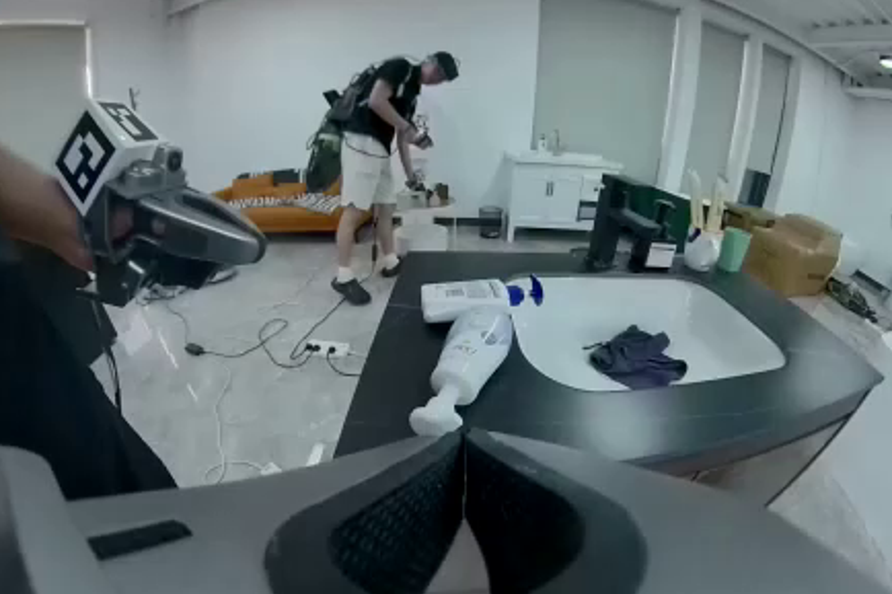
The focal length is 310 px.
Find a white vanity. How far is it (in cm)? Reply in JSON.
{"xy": [555, 188], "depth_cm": 268.2}
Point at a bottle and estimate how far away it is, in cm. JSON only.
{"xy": [444, 301], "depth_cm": 39.2}
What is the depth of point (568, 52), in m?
2.591
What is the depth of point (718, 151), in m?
2.968
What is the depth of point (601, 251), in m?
0.586
